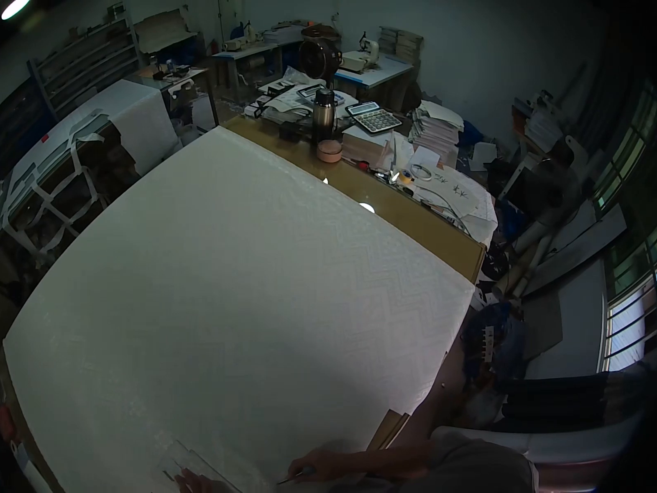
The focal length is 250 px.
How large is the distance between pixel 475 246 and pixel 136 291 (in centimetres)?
106.8

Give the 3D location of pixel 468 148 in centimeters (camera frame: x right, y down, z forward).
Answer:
(184.0, -122.2, 270.1)

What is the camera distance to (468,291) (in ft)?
2.192

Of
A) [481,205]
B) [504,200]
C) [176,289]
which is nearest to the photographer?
[176,289]

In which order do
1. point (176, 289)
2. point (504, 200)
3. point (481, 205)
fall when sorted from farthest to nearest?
1. point (504, 200)
2. point (481, 205)
3. point (176, 289)

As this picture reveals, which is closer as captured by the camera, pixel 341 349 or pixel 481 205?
pixel 341 349

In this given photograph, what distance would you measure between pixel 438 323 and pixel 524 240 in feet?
5.709

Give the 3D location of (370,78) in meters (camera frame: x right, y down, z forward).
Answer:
(0.426, -1.503, 1.889)

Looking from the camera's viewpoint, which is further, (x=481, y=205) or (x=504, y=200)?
(x=504, y=200)

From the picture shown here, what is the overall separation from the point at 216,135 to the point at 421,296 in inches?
38.61

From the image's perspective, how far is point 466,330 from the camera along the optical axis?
1.492 metres

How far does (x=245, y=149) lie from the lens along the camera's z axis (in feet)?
2.849

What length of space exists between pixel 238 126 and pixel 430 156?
895mm

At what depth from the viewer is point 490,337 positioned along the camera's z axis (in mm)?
1335

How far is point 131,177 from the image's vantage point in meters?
1.467

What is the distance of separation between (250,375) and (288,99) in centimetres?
104.6

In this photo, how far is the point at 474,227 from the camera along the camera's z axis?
32.54 inches

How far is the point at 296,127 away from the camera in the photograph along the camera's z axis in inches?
37.08

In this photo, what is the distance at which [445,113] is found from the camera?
1.430 meters

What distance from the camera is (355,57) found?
192.9 centimetres

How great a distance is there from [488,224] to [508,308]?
1028 millimetres

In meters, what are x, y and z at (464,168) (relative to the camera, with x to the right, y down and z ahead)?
(1.309, -0.720, 2.063)
